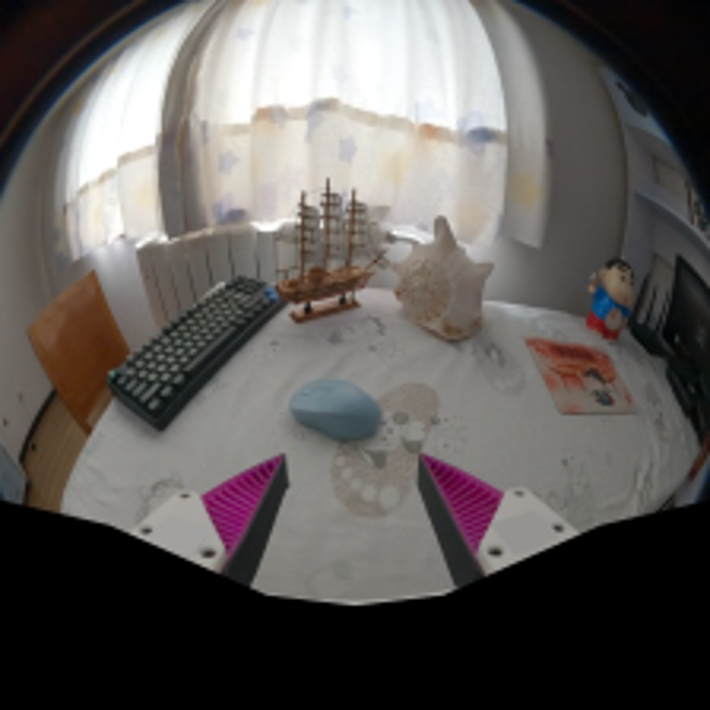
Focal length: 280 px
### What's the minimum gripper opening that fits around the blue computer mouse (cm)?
6.1

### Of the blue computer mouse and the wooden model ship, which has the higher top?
wooden model ship

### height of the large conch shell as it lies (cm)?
14.4

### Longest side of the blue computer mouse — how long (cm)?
8.6

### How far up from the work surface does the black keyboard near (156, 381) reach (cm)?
4.3

